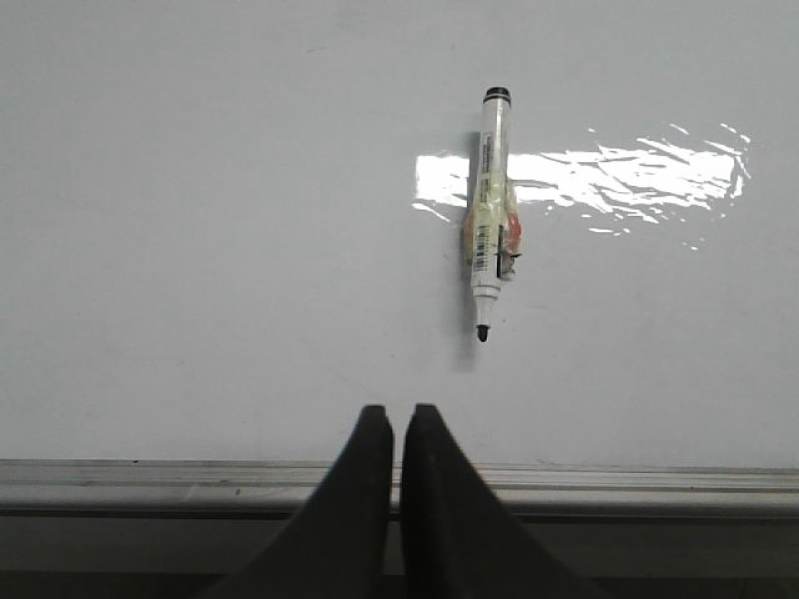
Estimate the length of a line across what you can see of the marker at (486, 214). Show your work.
Physical size ≈ 2.5 cm
Edge pixels: (468, 214), (517, 214)
Size in the image = 517 - 468 = 49 px
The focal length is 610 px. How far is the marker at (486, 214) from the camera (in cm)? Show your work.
Distance = focal length * physical size / size in the image = 610 * 2.5 / 49 = 31.1 cm
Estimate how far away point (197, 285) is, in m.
0.31
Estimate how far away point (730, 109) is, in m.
0.36
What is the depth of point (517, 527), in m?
0.08
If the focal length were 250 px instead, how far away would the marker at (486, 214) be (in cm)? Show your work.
Distance = focal length * physical size / size in the image = 250 * 2.5 / 49 = 12.8 cm
